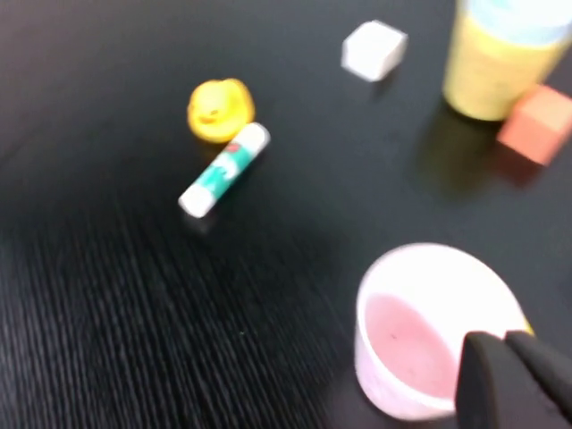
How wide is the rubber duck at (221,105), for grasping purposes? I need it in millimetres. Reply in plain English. The span of the rubber duck at (221,105) from edge to edge is 53 millimetres.
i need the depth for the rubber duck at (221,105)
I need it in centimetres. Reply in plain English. From the viewpoint of this photo, the rubber duck at (221,105) is 41.1 centimetres away.
